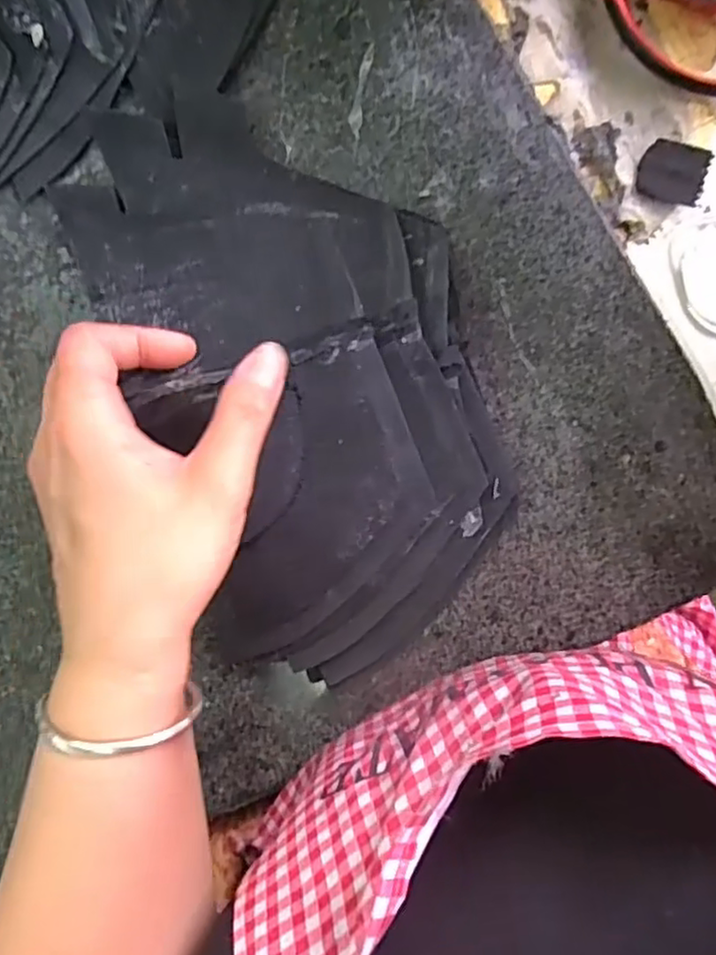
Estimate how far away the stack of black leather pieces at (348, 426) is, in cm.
29.1
